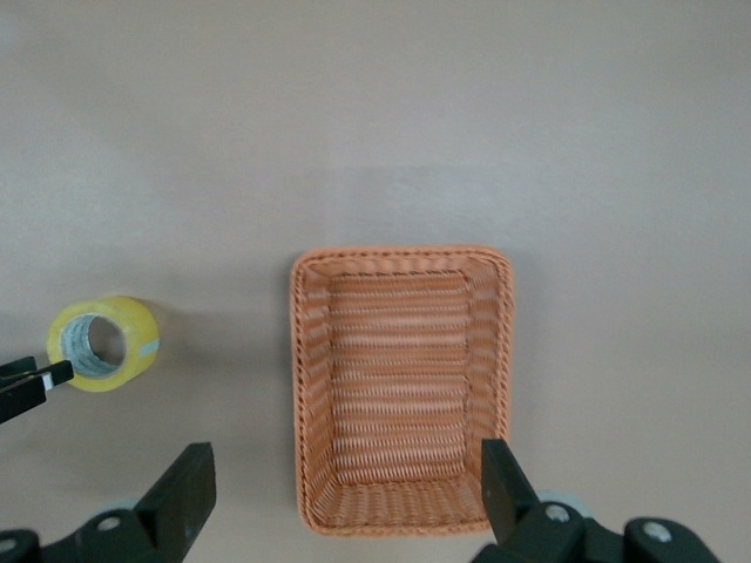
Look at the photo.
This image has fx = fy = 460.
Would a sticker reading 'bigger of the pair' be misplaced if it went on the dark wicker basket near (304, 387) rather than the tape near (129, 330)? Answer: No
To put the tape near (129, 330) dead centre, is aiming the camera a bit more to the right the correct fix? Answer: No
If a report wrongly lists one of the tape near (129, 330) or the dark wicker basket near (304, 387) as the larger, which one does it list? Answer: The tape
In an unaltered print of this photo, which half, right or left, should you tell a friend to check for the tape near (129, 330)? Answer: Left
